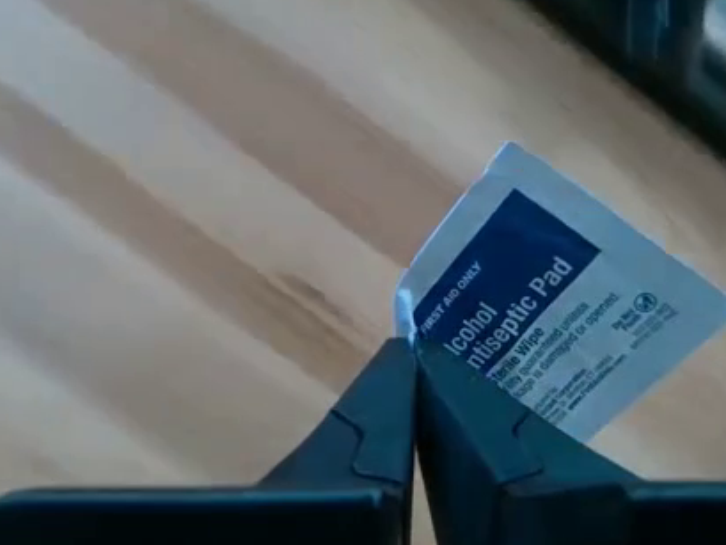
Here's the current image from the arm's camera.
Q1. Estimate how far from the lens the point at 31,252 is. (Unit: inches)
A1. 6.5 inches

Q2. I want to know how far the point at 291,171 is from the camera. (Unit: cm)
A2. 17.7 centimetres

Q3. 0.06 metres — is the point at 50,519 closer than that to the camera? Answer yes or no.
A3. Yes

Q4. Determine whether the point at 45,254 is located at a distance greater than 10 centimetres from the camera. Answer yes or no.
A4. Yes

